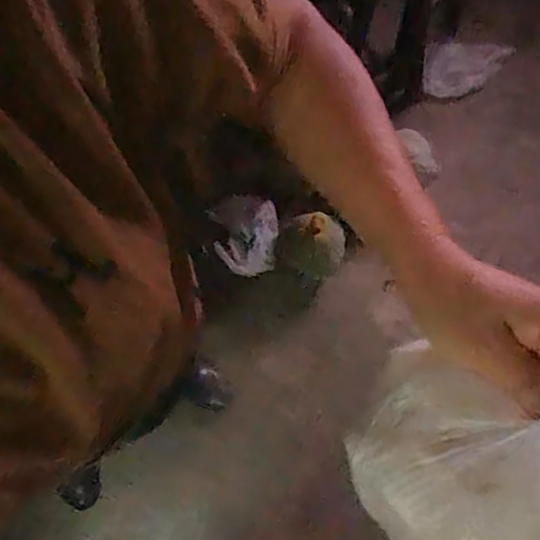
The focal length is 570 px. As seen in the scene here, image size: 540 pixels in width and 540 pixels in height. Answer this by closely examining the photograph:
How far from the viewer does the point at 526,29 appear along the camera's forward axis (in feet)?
5.192

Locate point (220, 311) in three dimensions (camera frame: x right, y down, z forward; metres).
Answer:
(-0.124, 0.104, 1.406)

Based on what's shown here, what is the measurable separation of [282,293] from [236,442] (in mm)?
368

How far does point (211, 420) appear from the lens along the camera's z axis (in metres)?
1.337

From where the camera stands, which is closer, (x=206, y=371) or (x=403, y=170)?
(x=403, y=170)

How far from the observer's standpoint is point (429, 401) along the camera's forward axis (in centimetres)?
33.0

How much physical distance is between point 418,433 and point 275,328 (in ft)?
3.442

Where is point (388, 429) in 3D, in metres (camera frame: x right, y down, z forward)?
(0.072, 0.097, 0.344)

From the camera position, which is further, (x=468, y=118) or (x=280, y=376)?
(x=468, y=118)

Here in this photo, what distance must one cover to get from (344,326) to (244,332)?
0.245 m

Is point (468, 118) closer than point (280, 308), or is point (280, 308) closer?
point (280, 308)

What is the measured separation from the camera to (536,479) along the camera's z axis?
29.2cm

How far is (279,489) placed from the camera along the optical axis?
1278 mm

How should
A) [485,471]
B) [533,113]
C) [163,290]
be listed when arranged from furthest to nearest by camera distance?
[533,113]
[163,290]
[485,471]

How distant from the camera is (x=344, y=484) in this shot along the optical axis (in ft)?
4.090

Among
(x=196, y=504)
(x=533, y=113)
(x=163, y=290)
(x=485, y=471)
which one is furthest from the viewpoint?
(x=533, y=113)

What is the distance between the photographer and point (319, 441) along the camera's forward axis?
1.282 meters

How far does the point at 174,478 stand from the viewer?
1.318m

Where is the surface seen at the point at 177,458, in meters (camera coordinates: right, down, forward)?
(-0.217, 0.444, 1.330)

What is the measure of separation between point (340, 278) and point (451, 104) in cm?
69.1

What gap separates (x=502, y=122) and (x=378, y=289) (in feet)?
2.306

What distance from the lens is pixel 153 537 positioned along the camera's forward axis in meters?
1.272

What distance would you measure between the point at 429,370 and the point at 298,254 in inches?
41.01
